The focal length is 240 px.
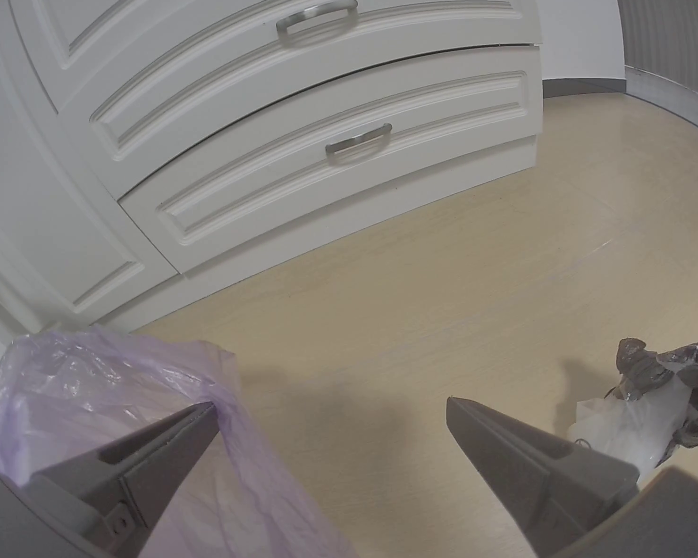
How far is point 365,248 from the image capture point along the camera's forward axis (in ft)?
1.415

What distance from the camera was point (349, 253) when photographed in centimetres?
43.7

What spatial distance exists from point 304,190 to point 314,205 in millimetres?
32

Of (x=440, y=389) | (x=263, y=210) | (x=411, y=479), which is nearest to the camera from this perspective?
(x=411, y=479)

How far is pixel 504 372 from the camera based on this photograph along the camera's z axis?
0.226 meters

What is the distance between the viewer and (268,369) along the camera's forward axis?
0.316 meters

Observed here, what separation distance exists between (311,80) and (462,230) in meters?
0.326

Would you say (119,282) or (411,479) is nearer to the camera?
(411,479)

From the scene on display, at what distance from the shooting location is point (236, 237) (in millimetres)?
404

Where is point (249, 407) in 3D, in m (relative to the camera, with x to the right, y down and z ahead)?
(-0.127, 0.168, 0.281)

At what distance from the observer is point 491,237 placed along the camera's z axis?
0.362 meters

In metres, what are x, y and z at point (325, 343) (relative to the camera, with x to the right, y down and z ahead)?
(-0.031, 0.086, 0.320)

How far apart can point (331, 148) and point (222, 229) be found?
0.748 ft

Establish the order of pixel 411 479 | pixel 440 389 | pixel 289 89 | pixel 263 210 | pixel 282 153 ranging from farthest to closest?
1. pixel 263 210
2. pixel 282 153
3. pixel 289 89
4. pixel 440 389
5. pixel 411 479

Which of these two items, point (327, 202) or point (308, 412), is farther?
point (327, 202)

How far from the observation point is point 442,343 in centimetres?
27.2

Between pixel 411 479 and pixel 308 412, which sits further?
pixel 308 412

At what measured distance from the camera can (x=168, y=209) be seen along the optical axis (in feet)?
1.105

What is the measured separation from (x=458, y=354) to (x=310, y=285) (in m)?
0.251

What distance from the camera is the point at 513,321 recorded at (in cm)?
26.0

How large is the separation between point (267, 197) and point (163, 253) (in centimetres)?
22.9

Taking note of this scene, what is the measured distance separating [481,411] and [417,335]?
219 millimetres

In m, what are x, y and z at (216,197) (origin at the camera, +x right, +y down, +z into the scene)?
(-0.212, -0.132, 0.350)
